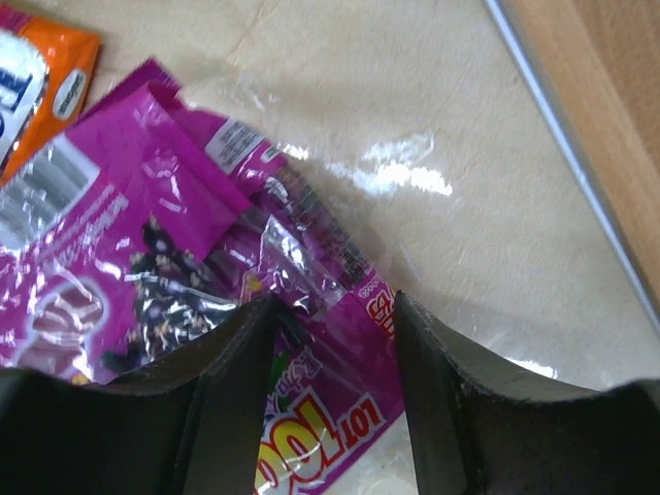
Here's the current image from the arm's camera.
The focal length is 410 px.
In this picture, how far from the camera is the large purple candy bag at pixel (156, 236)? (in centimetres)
13.7 centimetres
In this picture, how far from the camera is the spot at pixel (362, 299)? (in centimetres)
14.2 centimetres
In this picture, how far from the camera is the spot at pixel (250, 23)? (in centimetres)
18.6 centimetres
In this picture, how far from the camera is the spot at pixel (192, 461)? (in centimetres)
6.4 centimetres
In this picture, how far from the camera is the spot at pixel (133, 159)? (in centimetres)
13.4 centimetres
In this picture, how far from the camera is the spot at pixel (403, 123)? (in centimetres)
18.3 centimetres
